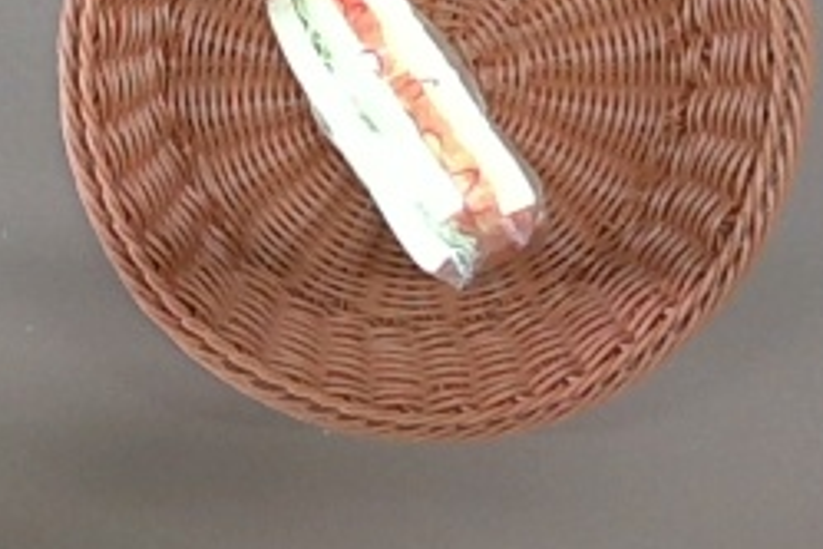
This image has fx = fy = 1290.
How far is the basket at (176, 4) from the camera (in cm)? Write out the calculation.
Physical size ≈ 29.2 cm
Edges: (61, 61), (811, 61)
Apparent size = 811 - 61 = 750 px
Distance from the camera = focal length * physical size / apparent size = 1290 * 29.2 / 750 = 50.2 cm
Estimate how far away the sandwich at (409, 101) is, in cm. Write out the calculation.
Physical size ≈ 5.2 cm
Edges: (339, 149), (457, 69)
Apparent size = sqrt((457 - 339)^2 + (149 - 69)^2) = 143 px
Distance from the camera = focal length * physical size / apparent size = 1290 * 5.2 / 143 = 46.9 cm
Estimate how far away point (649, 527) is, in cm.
59.9
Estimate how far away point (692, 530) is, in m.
0.599
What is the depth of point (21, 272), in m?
0.574
